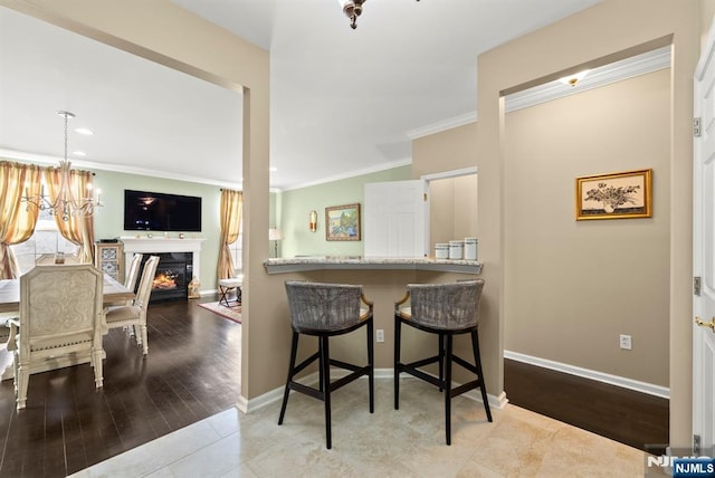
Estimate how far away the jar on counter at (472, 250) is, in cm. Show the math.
Endpoints: (471, 237), (471, 260)
Real size: about 18.5 cm
Size in the image = 260 - 237 = 23 px
Focal length: about 300 px
Depth = focal length * real size / size in the image = 300 * 18.5 / 23 = 241.3 cm
